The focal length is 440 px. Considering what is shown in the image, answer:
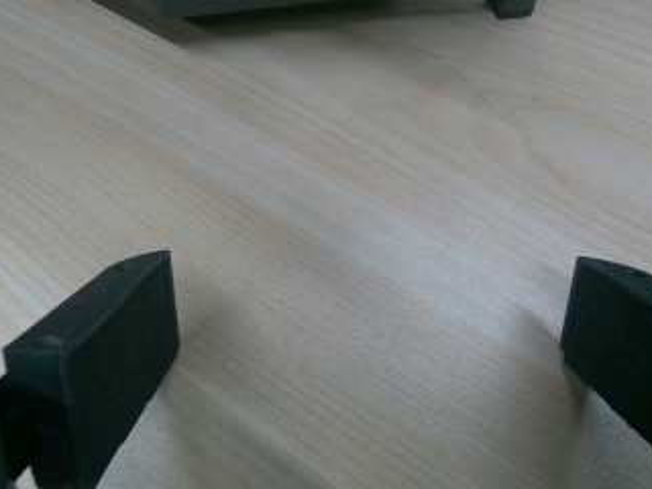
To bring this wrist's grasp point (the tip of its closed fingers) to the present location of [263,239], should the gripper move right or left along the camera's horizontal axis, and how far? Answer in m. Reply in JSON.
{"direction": "left", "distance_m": 0.022}

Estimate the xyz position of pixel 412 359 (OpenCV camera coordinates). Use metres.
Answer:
(0.015, 0.020, 0.078)

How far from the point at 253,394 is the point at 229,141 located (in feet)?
0.187

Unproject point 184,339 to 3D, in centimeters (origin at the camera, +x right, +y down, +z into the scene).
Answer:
(-2.5, 1.7, 7.9)

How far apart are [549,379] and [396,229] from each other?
0.127 feet

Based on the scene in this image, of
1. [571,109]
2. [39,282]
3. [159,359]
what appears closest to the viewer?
[159,359]

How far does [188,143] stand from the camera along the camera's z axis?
0.334 feet

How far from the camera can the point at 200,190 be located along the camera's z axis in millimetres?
95

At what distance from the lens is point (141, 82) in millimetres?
112

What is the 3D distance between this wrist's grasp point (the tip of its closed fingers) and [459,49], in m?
0.065

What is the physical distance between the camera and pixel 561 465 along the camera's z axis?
0.228 feet

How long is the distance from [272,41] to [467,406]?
101mm

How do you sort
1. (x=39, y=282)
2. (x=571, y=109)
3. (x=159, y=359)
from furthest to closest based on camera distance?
(x=571, y=109), (x=39, y=282), (x=159, y=359)

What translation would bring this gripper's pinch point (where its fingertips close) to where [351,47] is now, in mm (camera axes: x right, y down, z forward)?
(-2, -59, 6)

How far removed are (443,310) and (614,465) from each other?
35 millimetres

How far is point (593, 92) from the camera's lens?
0.363 ft

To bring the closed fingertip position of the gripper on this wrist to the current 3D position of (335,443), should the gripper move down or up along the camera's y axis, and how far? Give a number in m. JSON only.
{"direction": "down", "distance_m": 0.026}

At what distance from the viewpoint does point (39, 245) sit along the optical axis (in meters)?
0.089

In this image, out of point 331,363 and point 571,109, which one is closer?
point 331,363

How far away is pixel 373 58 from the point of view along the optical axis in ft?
0.383

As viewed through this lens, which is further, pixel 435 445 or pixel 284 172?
pixel 284 172

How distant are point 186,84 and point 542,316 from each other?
0.097m

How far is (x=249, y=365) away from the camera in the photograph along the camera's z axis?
7.7cm

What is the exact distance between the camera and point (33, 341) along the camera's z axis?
1.76 inches

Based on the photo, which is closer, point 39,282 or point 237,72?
point 39,282

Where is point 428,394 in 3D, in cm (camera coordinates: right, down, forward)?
(1.7, 2.5, 7.5)

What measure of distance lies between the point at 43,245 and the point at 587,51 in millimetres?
141
